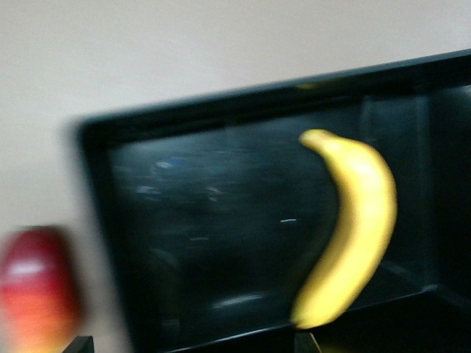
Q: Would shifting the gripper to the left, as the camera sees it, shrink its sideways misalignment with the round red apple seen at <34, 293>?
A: yes
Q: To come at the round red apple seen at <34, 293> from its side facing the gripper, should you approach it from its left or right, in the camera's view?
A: right
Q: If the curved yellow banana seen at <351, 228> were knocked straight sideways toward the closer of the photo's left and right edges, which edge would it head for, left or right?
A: right
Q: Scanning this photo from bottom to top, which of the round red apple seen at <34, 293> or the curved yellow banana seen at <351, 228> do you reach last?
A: the curved yellow banana
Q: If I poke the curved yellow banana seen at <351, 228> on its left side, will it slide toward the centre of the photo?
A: no
